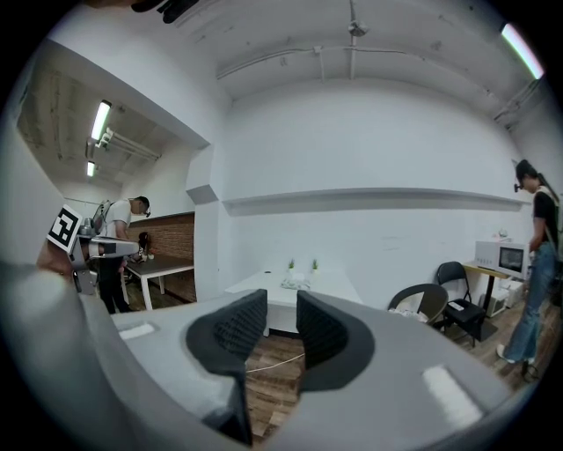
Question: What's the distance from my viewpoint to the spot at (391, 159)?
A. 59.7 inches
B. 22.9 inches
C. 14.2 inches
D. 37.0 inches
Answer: D

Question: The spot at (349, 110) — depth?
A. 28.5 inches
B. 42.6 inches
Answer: B

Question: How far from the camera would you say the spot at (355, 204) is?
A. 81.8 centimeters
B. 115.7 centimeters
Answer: B

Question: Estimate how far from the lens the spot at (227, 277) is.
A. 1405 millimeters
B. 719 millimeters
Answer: A

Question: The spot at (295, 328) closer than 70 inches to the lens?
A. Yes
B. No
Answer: A

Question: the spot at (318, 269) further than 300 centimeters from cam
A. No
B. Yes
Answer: A

